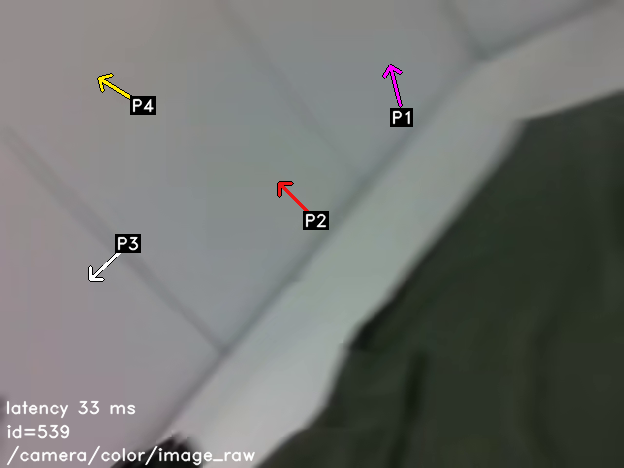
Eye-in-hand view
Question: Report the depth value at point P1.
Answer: 1100 millimetres

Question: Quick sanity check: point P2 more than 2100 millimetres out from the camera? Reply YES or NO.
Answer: NO

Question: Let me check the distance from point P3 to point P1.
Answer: 648 millimetres

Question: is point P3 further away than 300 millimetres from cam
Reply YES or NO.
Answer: YES

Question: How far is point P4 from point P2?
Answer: 314 millimetres

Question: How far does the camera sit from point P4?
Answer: 847 millimetres

